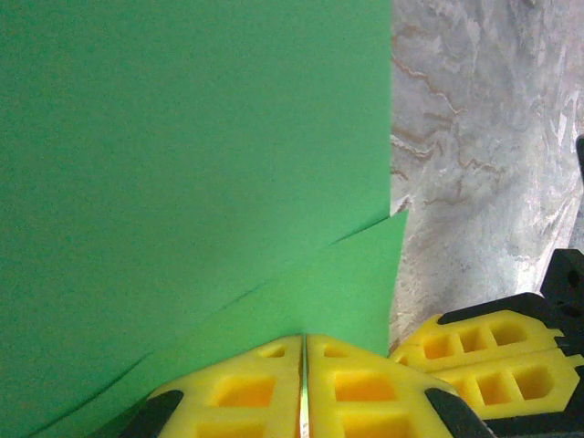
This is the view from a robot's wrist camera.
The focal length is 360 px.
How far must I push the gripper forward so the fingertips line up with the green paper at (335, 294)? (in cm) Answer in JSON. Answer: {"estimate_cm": 1.1}
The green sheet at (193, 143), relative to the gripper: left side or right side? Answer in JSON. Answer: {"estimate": "left"}
